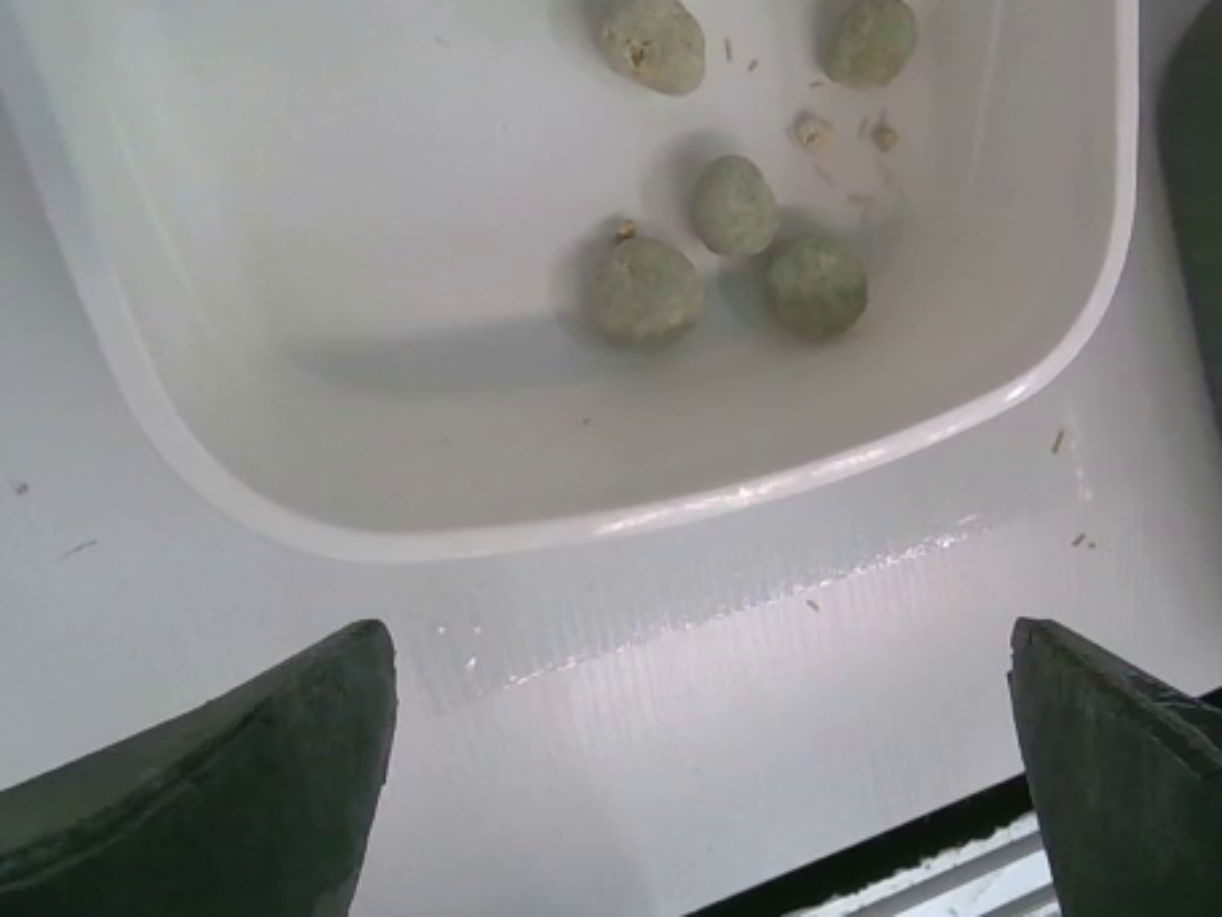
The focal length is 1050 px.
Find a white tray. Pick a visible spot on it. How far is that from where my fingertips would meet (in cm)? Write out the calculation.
Where the fingertips would meet: pixel (699, 646), depth ≈ 14.9 cm
White tray: pixel (336, 164), depth ≈ 29.3 cm
Ahead = object depth − fingertip depth = 29.3 − 14.9 = 14.4 cm
Right of the fingertips ≈ -10.5 cm
Down from the fingertips ≈ -11.8 cm
Straight-line distance = √(ahead² + right² + down²) = √(14.4² + (-10.5)² + (-11.8)²) = 21.4 cm
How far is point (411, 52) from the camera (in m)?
0.294
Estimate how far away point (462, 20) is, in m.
0.297
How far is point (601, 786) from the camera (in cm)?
37.1
